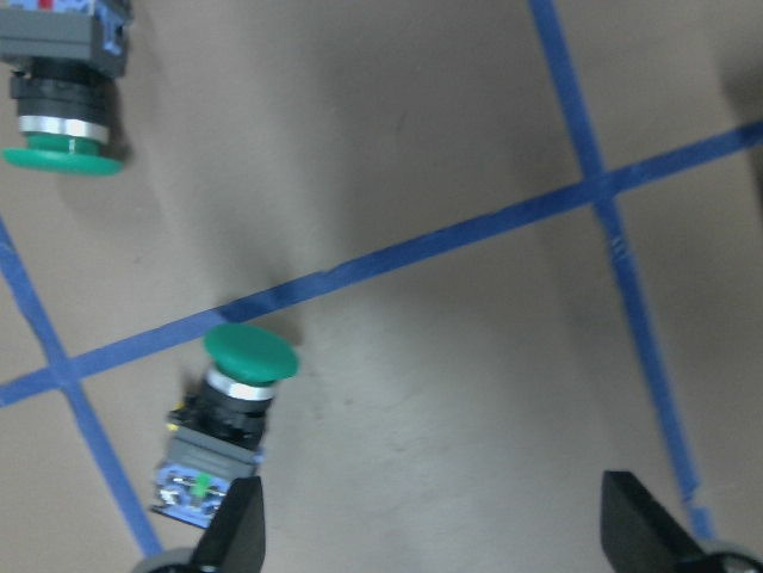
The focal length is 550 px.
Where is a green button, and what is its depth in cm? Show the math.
Position in the image: (247, 352)
Endpoints: (203, 339), (296, 370)
Size in the image = sqrt((296 - 203)**2 + (370 - 339)**2) = 98 px
True size ~ 3.7 cm
Distance from the camera = focal length * true size / size in the image = 550 * 3.7 / 98 = 20.8 cm
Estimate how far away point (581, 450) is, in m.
0.252
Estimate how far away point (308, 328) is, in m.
0.238
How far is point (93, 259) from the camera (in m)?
0.230
